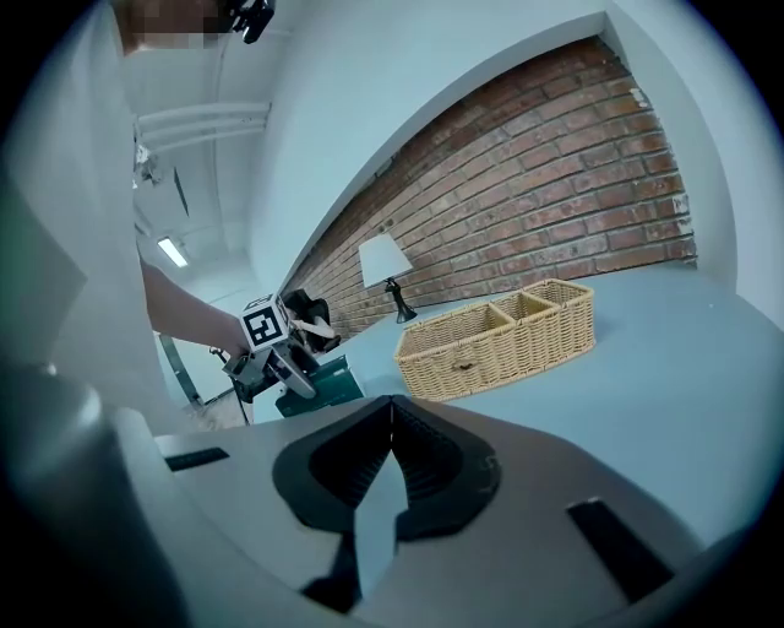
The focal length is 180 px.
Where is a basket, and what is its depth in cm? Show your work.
Pixel: (456, 353)
Edges: (401, 372), (512, 335)
Span in pixels = √((512 − 401)² + (372 − 335)²) = 117 px
True span ≈ 16.0 cm
Depth = focal length × true span ÷ span in pixels = 180 × 16.0 ÷ 117 = 24.6 cm
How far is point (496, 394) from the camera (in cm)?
22.7
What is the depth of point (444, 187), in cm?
60.8
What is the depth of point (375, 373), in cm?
44.2
